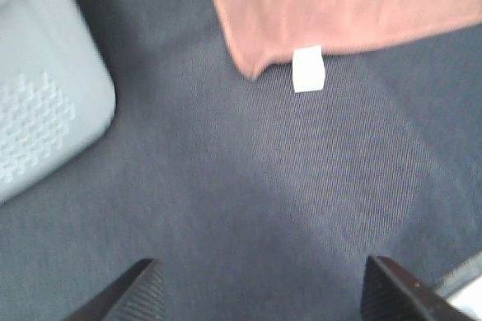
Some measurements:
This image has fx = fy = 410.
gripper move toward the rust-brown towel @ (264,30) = Right 0.01 m, up 0.07 m and forward 0.30 m.
